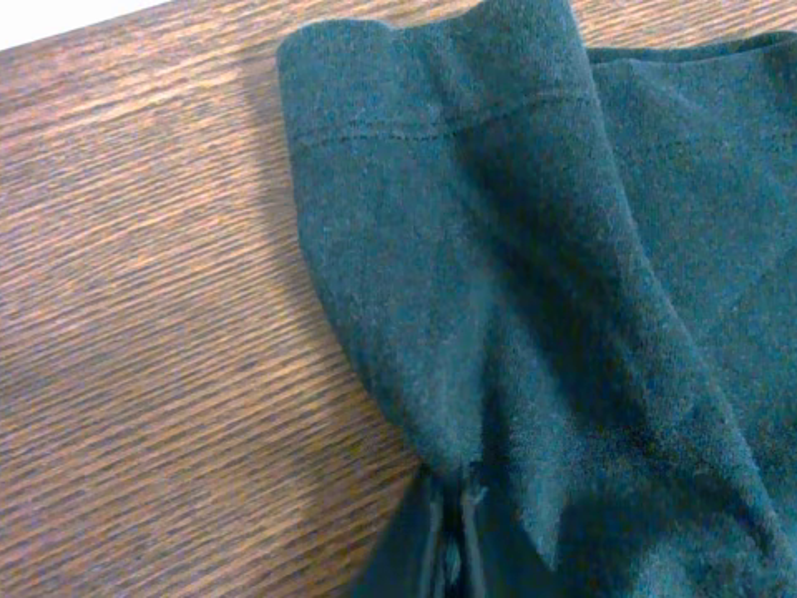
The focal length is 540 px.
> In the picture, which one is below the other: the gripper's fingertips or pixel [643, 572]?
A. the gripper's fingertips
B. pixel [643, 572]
B
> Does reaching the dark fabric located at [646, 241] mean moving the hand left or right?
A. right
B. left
A
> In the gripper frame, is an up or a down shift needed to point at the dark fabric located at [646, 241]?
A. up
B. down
A
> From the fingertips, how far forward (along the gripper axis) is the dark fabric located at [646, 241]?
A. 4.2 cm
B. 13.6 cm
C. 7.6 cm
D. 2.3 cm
A
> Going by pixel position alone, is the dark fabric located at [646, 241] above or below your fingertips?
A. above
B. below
A
